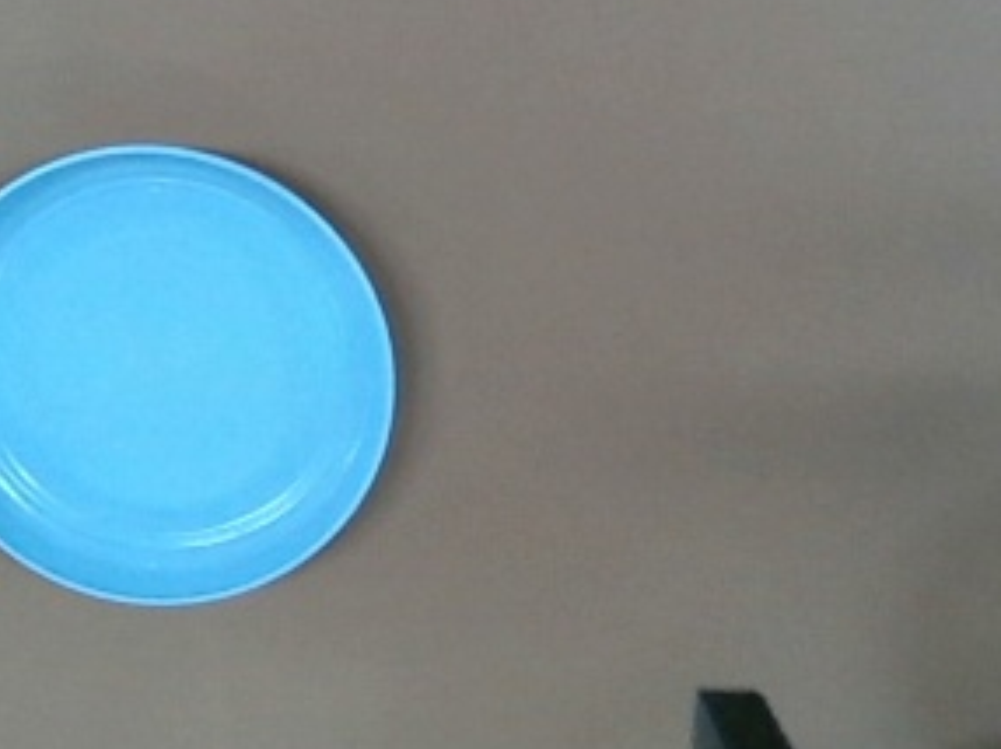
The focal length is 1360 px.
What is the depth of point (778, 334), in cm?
56.9
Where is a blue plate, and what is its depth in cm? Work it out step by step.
Pixel: (152, 337)
Edge pixels: (154, 148), (154, 603)
Size in pixels = 603 − 148 = 455 px
Real size ≈ 19.8 cm
Distance = focal length × real size / size in pixels = 1360 × 19.8 / 455 = 59.2 cm
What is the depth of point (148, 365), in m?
0.57
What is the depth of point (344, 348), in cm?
56.4
